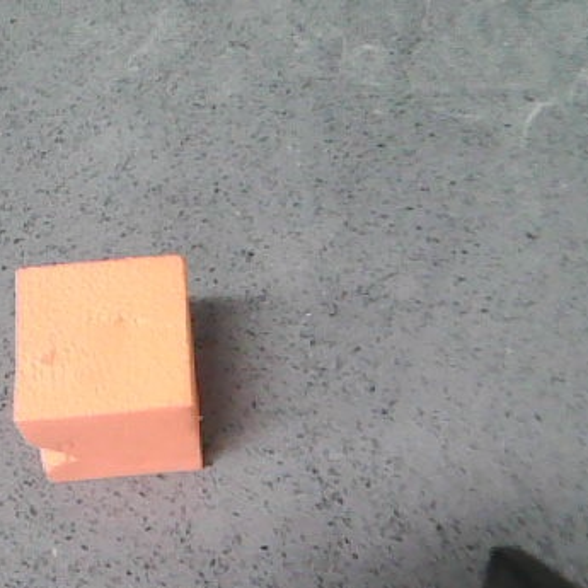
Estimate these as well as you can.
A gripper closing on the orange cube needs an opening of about 6.0 cm.
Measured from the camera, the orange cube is 27.7 cm away.
